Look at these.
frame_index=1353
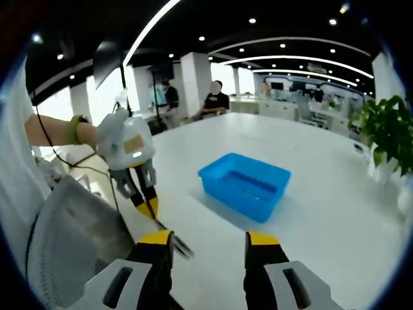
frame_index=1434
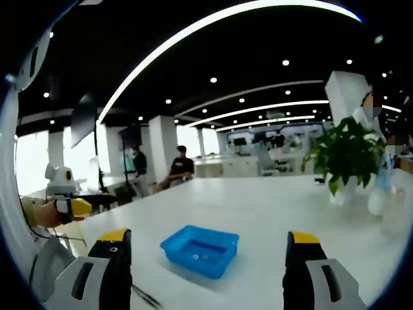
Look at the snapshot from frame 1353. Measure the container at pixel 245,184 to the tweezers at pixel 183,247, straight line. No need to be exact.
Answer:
About 0.2 meters, straight-line.
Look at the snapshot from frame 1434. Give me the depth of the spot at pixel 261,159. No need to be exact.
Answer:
Somewhere near 2.0 meters.
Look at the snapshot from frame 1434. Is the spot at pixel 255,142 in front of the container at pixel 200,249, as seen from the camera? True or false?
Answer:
False.
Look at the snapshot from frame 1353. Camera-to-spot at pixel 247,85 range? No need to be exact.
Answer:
Close to 5.2 meters.
